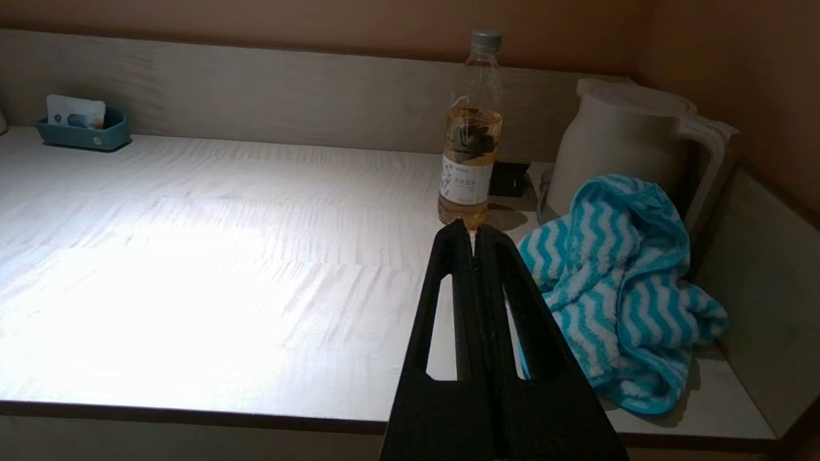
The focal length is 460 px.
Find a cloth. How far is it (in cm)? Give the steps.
Pixel: (607, 254)
Opposite edges: (577, 192), (683, 392)
Span in pixels = √((683 - 577)² + (392 - 192)²) = 226 px
Physical span ≈ 19.9 cm
Depth = focal length × physical span / span in pixels = 460 × 19.9 / 226 = 40.5 cm
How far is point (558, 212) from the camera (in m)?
0.557
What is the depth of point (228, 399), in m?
0.375
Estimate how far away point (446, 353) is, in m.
0.422
